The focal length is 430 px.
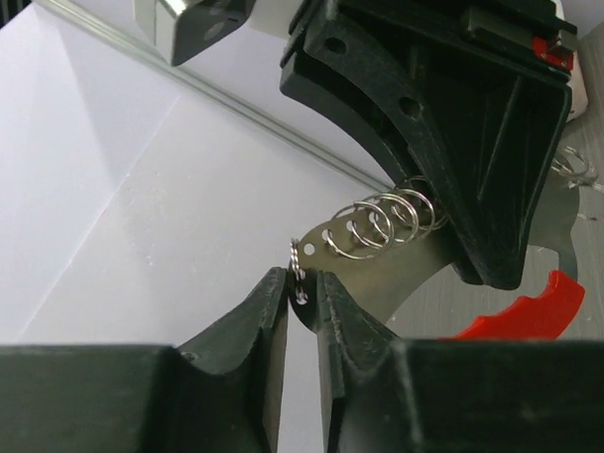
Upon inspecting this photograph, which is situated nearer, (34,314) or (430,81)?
(430,81)

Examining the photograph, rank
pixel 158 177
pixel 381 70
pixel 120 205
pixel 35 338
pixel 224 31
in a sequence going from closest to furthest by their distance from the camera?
pixel 381 70 → pixel 224 31 → pixel 35 338 → pixel 120 205 → pixel 158 177

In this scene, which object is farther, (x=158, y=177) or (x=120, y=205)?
(x=158, y=177)

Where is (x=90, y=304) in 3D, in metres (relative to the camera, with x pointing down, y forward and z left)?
(0.134, 0.733, 0.361)

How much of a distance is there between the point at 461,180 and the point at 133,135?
87.0cm

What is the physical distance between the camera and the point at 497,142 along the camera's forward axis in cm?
15.7

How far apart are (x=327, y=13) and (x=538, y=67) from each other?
0.080m

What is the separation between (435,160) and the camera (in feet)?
0.502

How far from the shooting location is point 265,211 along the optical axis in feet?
3.195

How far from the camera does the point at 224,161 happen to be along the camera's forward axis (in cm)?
98.0

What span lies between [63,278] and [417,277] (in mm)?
725

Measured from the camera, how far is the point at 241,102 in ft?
3.435

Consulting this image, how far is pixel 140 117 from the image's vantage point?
0.924 meters

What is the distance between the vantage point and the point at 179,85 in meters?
1.007

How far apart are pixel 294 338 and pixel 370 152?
0.742 m

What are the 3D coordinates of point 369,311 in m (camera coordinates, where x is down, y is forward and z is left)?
(0.031, 0.157, -0.025)

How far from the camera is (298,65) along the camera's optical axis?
6.50 inches

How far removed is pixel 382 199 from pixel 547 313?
0.310ft

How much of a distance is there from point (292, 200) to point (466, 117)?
87.2cm

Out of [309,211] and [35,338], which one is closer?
[35,338]

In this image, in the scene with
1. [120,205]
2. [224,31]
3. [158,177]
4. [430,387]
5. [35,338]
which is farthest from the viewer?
[158,177]

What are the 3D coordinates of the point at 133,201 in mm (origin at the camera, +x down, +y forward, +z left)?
(-49, 842, 330)

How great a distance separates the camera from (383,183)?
3.770 feet
